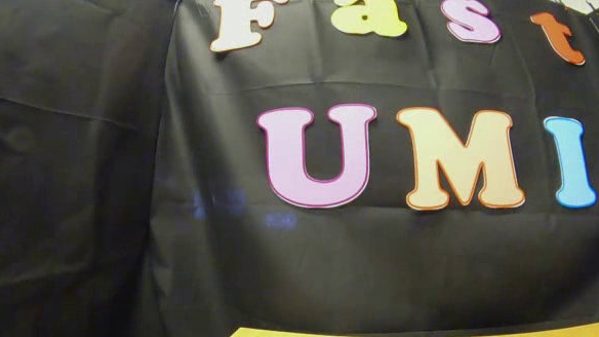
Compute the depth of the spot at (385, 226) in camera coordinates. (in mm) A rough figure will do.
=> 767 mm
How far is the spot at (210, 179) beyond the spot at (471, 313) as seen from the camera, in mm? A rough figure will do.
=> 226 mm
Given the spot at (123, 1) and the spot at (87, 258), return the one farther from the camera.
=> the spot at (123, 1)
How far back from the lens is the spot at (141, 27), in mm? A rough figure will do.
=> 943 mm
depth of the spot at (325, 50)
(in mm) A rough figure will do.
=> 907 mm
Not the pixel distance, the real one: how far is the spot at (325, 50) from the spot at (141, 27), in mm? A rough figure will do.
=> 625 mm
